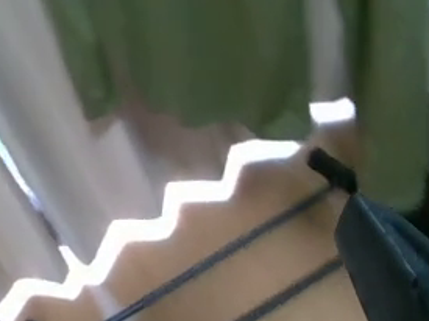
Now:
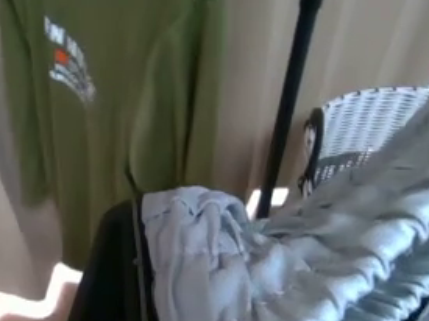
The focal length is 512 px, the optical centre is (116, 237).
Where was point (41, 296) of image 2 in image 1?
[158, 214]
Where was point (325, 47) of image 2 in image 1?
out of view
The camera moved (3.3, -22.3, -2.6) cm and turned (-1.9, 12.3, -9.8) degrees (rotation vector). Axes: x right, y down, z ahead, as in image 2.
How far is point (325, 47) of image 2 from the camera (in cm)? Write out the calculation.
In image 1: out of view, so can't triangulate
Estimated depth ≈ 99.3 cm
